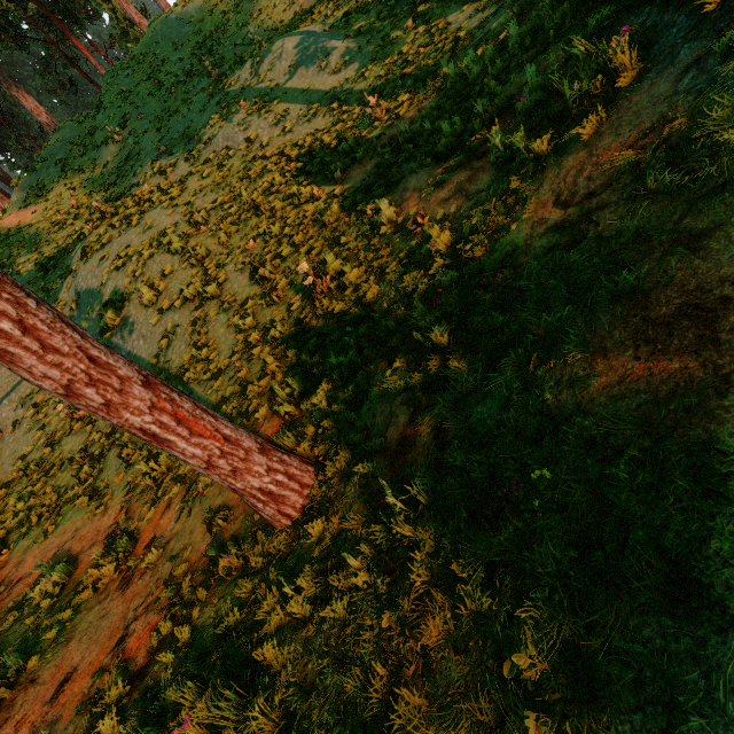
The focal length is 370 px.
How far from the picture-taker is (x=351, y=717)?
2.56 m

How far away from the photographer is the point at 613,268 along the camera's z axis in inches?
101

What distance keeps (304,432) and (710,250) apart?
4.74 metres

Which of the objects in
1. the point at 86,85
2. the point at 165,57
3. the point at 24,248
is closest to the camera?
the point at 24,248

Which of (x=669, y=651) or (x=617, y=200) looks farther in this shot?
(x=617, y=200)

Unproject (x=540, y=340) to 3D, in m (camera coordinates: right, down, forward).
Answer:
(1.39, -0.22, 2.94)

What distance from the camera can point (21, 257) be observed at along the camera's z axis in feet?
53.9

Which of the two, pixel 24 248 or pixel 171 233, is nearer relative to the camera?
pixel 171 233

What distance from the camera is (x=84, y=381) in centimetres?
327

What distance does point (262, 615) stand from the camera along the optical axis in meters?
3.69

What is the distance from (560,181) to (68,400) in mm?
5106

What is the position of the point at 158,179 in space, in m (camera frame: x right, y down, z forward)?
(-8.84, -7.96, 15.58)

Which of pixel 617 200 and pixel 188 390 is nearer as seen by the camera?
pixel 617 200

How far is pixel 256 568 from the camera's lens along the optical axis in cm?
431

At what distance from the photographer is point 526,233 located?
3734 mm

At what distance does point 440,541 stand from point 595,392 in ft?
5.04

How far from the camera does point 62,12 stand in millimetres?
36906

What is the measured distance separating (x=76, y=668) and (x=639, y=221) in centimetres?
769

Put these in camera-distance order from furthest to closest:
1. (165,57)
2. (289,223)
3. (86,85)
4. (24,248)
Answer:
(86,85) > (165,57) > (24,248) > (289,223)

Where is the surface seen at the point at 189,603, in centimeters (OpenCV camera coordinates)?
(-220, 294, 455)

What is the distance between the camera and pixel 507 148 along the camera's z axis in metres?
4.83

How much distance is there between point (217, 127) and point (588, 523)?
18281 millimetres

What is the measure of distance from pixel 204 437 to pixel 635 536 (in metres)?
3.69
